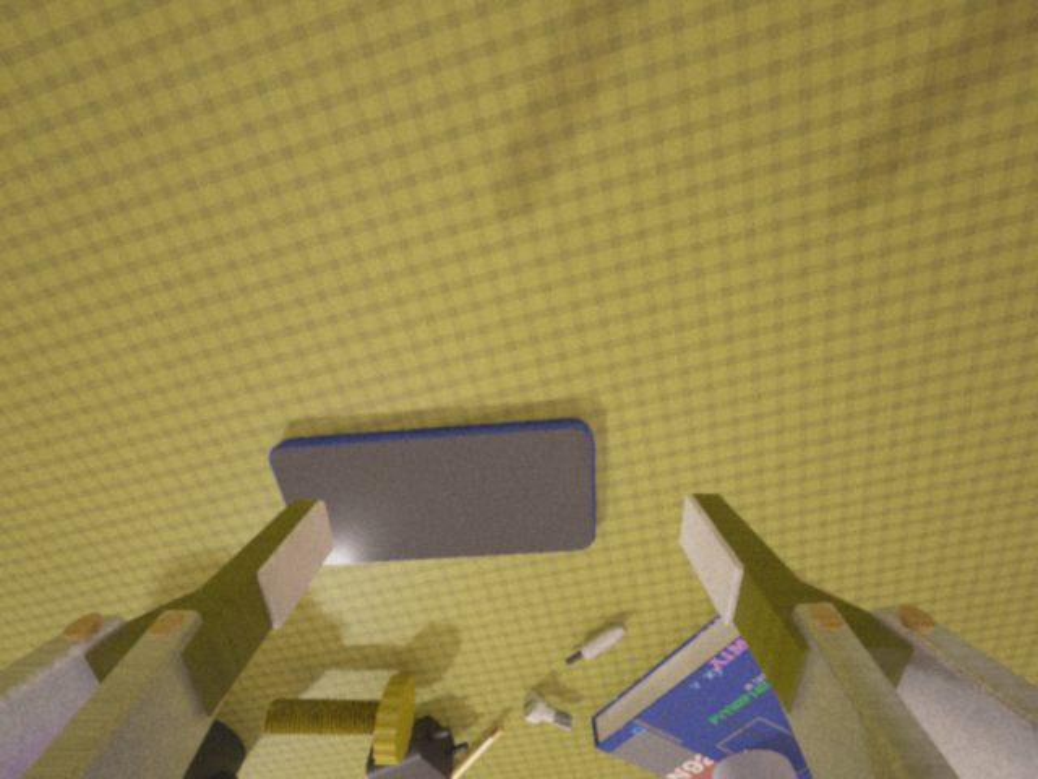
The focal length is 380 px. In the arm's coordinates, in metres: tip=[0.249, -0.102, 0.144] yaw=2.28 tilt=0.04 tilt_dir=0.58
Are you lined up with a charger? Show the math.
Charger: pixel (420, 753)
Where the gripper would land: (511, 428)
Offset right in the picture ≈ -0.060 m
Offset up in the picture ≈ -0.207 m
Picture right, in the arm's axes = (cos(yaw), sin(yaw)) = (cos(2.28), sin(2.28)) = (-0.651, 0.759)
Picture up, in the arm's axes = (-sin(yaw), cos(yaw)) = (-0.759, -0.651)
Move = offset right * picture right + offset up * picture up = -0.060 * (-0.651, 0.759) + (-0.207) * (-0.759, -0.651) = (0.196, 0.089) m
Goal = tip + move = (0.249, -0.102) + (0.196, 0.089) = (0.445, -0.013) m
Distance to move = sqrt(0.196^2 + 0.089^2) = 0.215 m
Lined up (within 0.02 m)? 0.215 >= 0.02, so no
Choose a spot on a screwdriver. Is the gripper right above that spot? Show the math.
Screwdriver: pixel (472, 755)
Where the gripper would land: (511, 428)
Offset right in the picture ≈ -0.032 m
Offset up in the picture ≈ -0.234 m
Picture right, in the arm's axes = (cos(yaw), sin(yaw)) = (cos(2.28), sin(2.28)) = (-0.651, 0.759)
Picture up, in the arm's axes = (-sin(yaw), cos(yaw)) = (-0.759, -0.651)
Move = offset right * picture right + offset up * picture up = -0.032 * (-0.651, 0.759) + (-0.234) * (-0.759, -0.651) = (0.198, 0.128) m
Goal = tip + move = (0.249, -0.102) + (0.198, 0.128) = (0.447, 0.026) m
Distance to move = sqrt(0.198^2 + 0.128^2) = 0.236 m
Lined up (within 0.02 m)? 0.236 >= 0.02, so no
